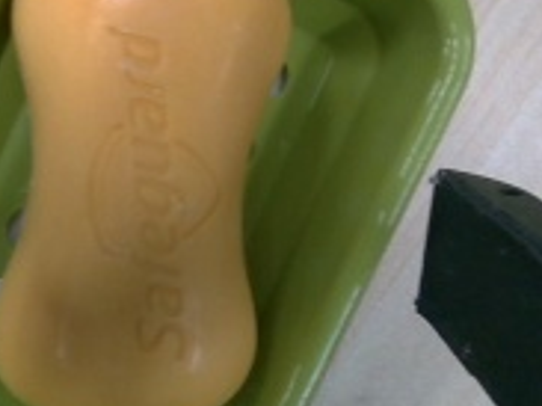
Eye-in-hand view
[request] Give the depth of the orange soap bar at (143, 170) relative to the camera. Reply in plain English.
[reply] That's 4.1 inches.
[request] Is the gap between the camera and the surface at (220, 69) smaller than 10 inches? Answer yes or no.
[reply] Yes
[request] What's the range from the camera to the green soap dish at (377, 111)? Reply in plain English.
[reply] Estimated at 5.3 inches.
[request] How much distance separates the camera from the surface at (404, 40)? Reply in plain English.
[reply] The surface at (404, 40) sits about 5.2 inches away.
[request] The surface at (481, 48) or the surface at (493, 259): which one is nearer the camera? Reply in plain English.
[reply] The surface at (493, 259) is the nearer one.
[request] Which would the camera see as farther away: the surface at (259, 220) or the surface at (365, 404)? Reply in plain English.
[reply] Probably the surface at (365, 404).
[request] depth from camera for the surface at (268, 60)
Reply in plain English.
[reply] Maybe 4.4 inches.
